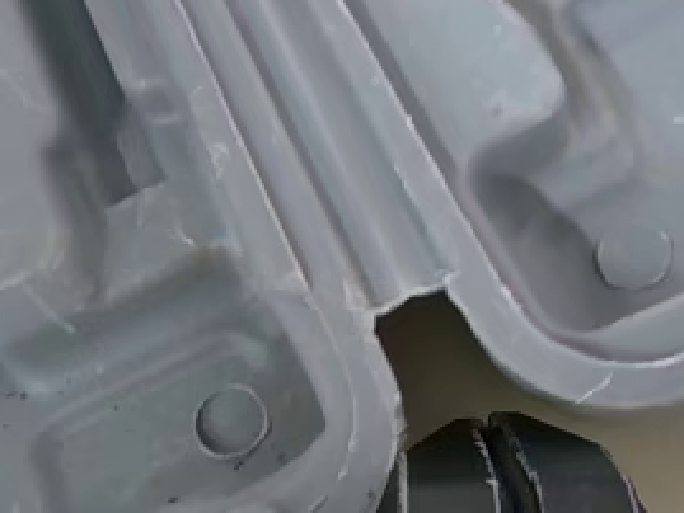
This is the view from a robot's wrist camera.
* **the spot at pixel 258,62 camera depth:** 116 millimeters.
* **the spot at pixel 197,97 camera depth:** 114 millimeters.
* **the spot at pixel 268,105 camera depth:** 113 millimeters.
